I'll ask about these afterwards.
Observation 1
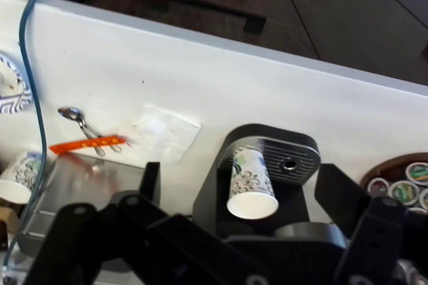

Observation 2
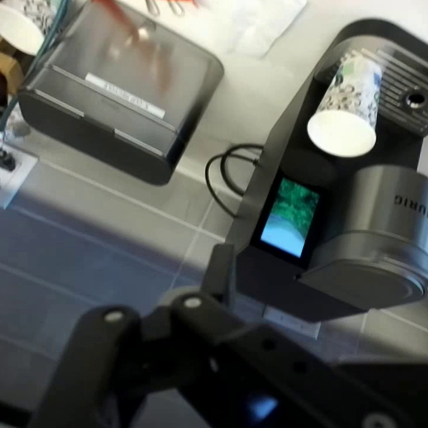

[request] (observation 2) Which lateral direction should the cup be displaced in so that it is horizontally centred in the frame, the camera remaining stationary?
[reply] left
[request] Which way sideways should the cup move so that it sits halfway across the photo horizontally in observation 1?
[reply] right
